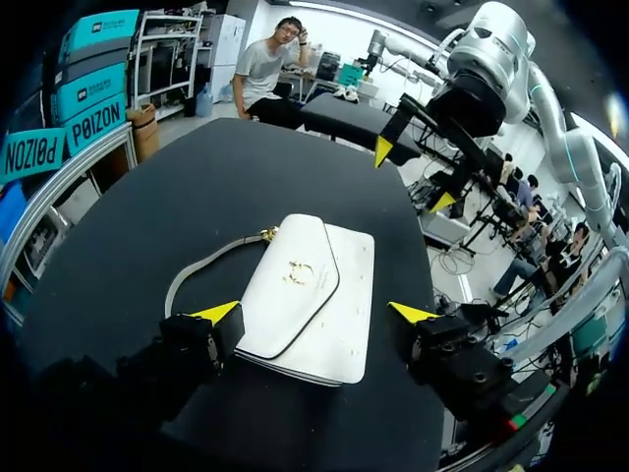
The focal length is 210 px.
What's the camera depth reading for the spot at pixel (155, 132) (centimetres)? 73.3
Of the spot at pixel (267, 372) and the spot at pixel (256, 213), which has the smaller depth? spot at pixel (267, 372)
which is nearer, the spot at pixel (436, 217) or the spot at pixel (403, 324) spot at pixel (403, 324)
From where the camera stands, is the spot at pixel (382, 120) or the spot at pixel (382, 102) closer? spot at pixel (382, 120)
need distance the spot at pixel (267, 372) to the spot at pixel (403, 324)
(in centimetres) 17.2
